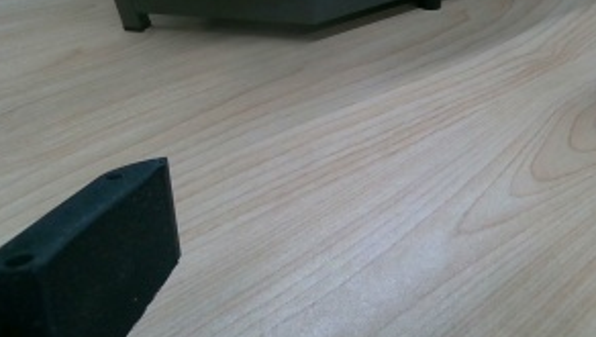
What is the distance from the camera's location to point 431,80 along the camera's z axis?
0.451 ft

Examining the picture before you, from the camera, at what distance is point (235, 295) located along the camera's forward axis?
3.41 inches

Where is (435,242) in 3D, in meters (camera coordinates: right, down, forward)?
(0.029, 0.015, 0.092)

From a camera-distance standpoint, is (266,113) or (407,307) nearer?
(407,307)

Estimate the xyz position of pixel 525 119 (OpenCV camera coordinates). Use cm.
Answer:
(6.5, -1.4, 12.0)

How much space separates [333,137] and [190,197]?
39 mm

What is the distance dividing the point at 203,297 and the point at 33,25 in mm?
154

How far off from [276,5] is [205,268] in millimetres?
99

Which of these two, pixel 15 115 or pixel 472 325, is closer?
pixel 472 325

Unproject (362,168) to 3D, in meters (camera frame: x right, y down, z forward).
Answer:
(0.016, 0.000, 0.109)

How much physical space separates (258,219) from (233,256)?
1.0cm

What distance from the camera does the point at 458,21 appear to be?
0.553ft

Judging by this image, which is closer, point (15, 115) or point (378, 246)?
point (378, 246)

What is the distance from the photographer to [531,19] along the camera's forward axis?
0.167 m

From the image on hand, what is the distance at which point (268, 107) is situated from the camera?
132mm

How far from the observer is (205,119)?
12.9 centimetres

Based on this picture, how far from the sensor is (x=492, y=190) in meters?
0.101

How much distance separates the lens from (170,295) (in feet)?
0.287

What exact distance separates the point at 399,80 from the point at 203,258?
3.25 inches

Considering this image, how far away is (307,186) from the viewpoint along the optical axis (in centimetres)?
10.6
